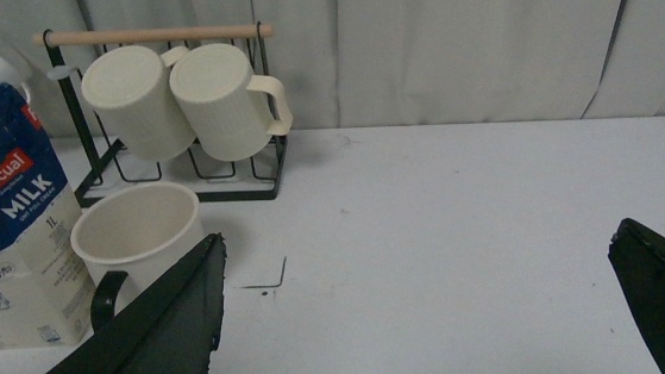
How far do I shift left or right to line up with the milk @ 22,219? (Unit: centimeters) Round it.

24 cm to the left

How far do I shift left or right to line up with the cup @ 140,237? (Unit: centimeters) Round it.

21 cm to the left

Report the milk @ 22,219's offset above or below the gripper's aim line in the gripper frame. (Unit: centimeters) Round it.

14 cm down

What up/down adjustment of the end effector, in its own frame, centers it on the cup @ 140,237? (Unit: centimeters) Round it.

22 cm down

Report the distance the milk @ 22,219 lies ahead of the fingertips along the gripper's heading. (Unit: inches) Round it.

Around 7 in

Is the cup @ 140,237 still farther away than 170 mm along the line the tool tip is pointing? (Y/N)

Y

